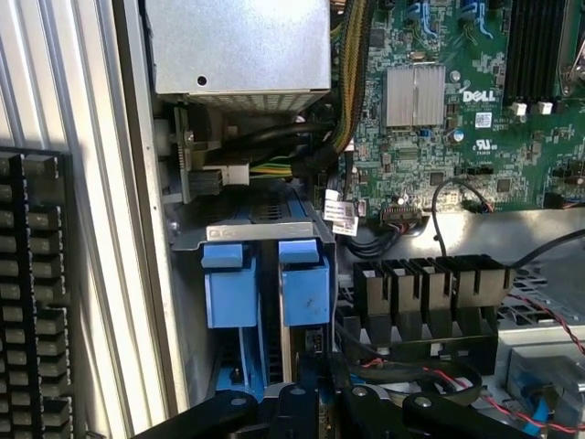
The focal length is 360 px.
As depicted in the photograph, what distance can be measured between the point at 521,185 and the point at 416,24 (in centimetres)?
15.4

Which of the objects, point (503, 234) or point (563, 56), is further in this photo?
point (503, 234)

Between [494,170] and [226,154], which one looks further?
[494,170]

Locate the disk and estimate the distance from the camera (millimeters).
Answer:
(305, 290), 155 millimeters

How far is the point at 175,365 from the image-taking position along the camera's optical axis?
145 mm

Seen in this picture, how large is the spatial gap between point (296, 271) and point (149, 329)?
0.235 m

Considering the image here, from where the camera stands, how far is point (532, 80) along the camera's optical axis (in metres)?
0.268

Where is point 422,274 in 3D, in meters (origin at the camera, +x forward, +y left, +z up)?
(0.227, -0.083, -0.032)

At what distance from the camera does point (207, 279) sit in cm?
15.0

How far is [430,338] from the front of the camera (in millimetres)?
229

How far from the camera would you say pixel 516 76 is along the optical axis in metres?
0.268

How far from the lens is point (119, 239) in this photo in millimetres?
305

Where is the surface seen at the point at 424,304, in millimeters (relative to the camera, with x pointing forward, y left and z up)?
(232, -86, -52)

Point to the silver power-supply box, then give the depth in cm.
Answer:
(239, 47), 12.3 cm

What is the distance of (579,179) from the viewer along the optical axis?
0.290 meters

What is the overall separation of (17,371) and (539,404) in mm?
371

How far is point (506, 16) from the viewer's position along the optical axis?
260mm

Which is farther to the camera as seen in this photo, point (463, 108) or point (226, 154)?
point (463, 108)

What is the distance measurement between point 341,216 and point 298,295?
85 mm
